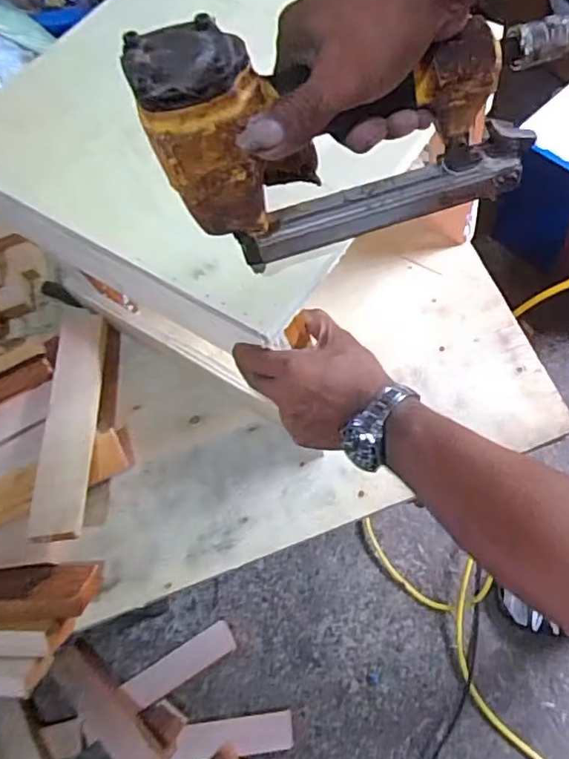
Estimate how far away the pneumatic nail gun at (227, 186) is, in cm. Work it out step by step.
Opposite edges: (146, 137), (532, 137)
True size ~ 23.6 cm
Size in pixels = 532 - 146 = 386 px
Focal length ~ 570 px
Distance from the camera = focal length * true size / size in pixels = 570 * 23.6 / 386 = 34.8 cm
